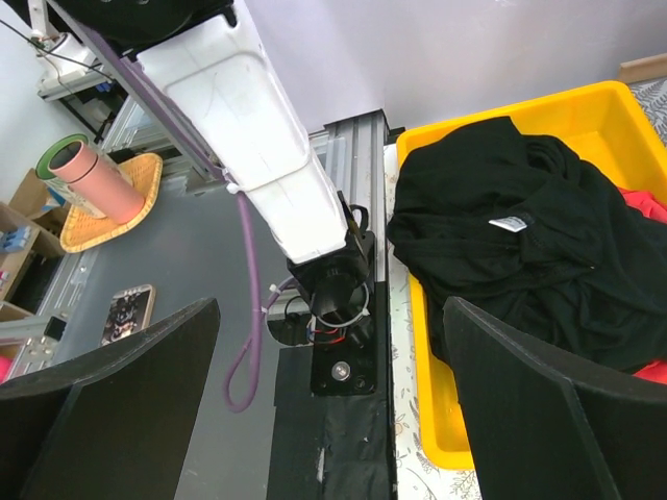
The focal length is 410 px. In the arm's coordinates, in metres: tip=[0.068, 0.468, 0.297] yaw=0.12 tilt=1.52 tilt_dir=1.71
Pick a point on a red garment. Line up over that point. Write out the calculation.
Red garment: at (636, 197)
Spot straight below the gripper: (426, 440)
Error right in the image ≈ 0.220 m
Error up in the image ≈ 0.196 m
Image right, in the arm's axes = (cos(yaw), sin(yaw)) = (cos(0.12), sin(0.12)) = (0.993, 0.120)
Image up, in the arm's axes = (-sin(yaw), cos(yaw)) = (-0.120, 0.993)
Move = error right × image right + error up × image up = 0.220 × (0.993, 0.120) + 0.196 × (-0.120, 0.993) = (0.195, 0.221) m
Target = tip + move = (0.068, 0.468) + (0.195, 0.221) = (0.263, 0.689) m
Distance to move = √(0.195² + 0.221²) = 0.295 m
Lined up before moving (within 0.02 m)? 0.295 ≥ 0.02, so no
